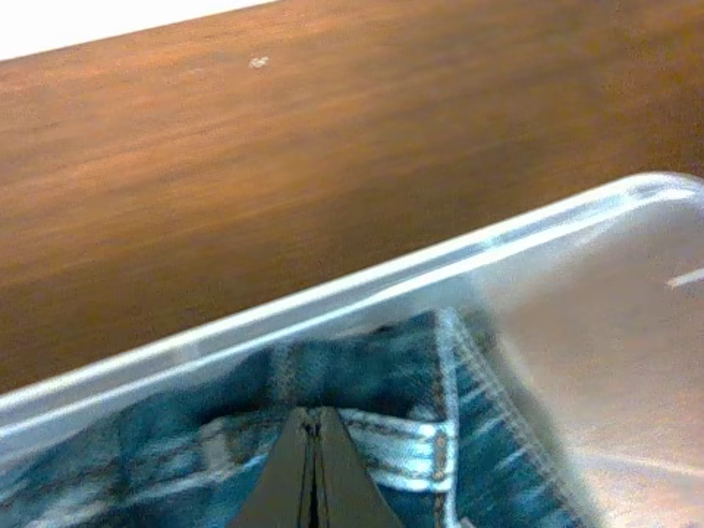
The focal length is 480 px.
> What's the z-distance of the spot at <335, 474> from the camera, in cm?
6.6 centimetres
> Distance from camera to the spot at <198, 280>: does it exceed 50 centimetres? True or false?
false
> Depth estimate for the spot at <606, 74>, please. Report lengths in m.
0.329 metres
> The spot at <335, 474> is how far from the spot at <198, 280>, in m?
0.205 metres
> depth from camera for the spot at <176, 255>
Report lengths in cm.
25.6 centimetres
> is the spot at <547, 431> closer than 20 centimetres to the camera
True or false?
false
